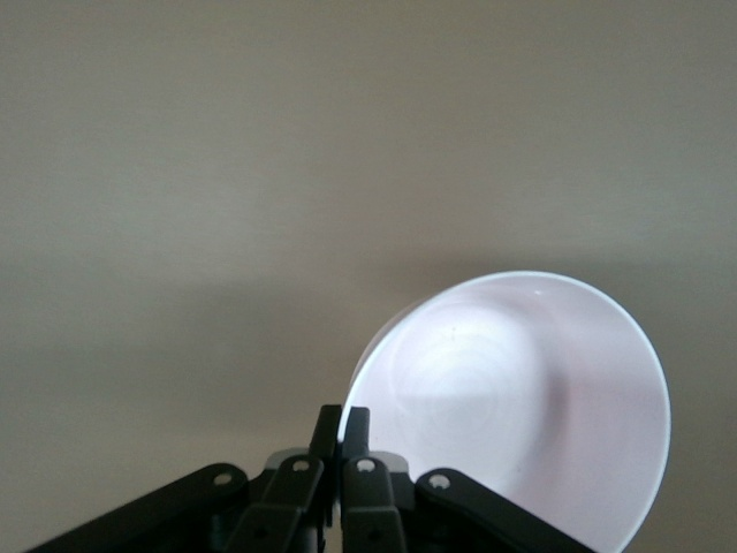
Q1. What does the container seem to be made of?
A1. It seems to be made of smooth plastic.

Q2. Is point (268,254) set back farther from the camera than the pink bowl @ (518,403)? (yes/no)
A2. yes

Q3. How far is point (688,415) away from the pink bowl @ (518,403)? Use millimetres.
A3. 296 mm

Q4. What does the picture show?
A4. A black gripper pinches the rim of a pale, round, empty container above a plain greyish-beige surface.

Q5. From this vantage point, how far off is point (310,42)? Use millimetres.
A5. 341 mm

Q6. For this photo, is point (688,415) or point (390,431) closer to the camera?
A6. point (390,431)

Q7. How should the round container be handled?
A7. Grip it gently by the rim so it doesn't bend or slip.

